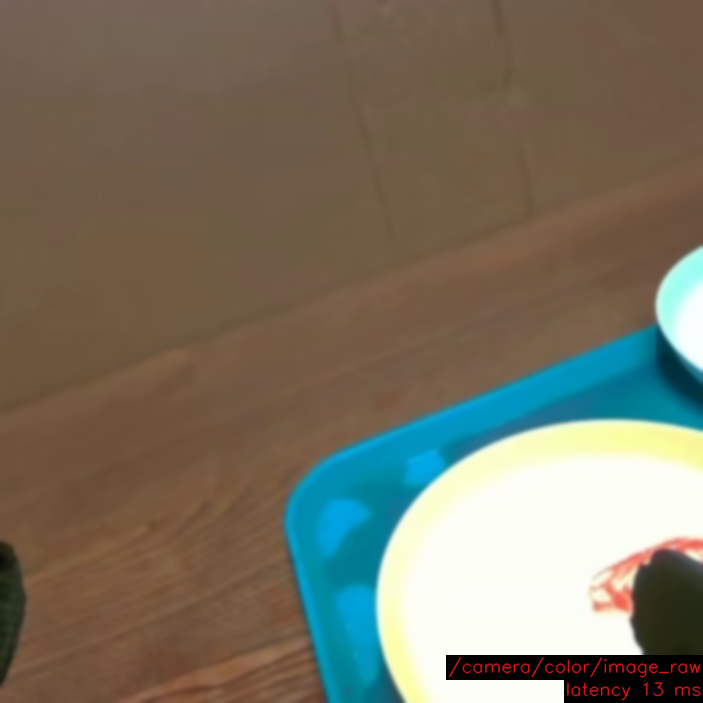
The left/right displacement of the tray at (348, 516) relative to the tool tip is 9 mm right.
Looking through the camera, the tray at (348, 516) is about 348 mm away.
